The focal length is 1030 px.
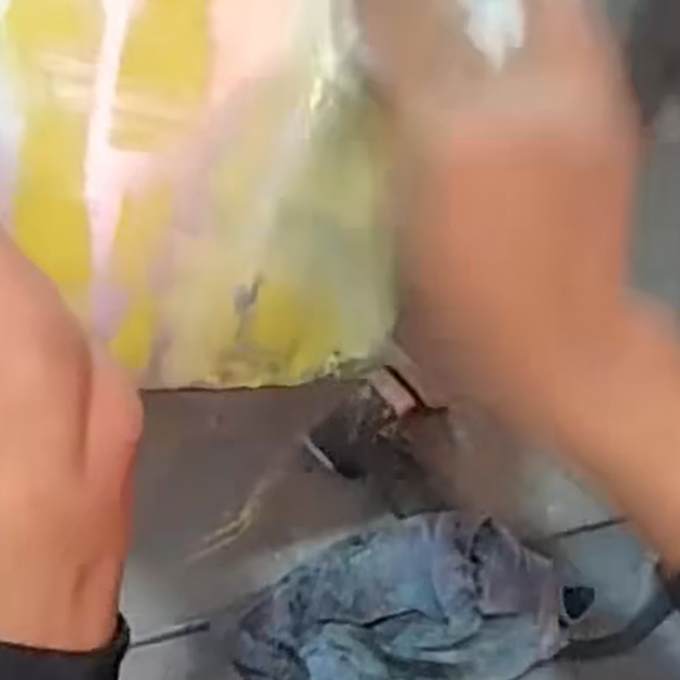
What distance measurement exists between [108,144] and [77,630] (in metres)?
0.146

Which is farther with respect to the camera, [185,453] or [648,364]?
[185,453]

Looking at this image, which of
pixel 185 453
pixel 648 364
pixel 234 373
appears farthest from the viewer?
pixel 185 453

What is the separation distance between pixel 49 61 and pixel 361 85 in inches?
3.95

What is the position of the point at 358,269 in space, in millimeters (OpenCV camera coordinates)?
(7, -24, 390)

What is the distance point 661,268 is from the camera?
0.791 m

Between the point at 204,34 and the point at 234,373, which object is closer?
the point at 204,34

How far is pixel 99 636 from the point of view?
302 millimetres

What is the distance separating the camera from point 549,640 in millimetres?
645

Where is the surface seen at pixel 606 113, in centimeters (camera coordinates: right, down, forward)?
(8.0, -6.6, 31.8)

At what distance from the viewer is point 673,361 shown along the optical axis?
32.6cm

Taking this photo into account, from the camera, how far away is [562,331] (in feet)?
1.052

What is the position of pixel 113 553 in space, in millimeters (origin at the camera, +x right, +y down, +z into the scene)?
(-67, 64, 302)

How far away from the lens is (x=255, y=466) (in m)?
0.750

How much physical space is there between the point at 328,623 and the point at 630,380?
0.409 meters

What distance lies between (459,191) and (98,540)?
0.486 feet

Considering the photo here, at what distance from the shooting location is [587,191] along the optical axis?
1.031 ft

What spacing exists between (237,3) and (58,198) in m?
0.081

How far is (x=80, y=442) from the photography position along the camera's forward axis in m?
0.289

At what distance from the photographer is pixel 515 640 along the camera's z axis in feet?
2.149

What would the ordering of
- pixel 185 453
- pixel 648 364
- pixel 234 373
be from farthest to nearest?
pixel 185 453
pixel 234 373
pixel 648 364

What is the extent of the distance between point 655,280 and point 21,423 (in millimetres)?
611
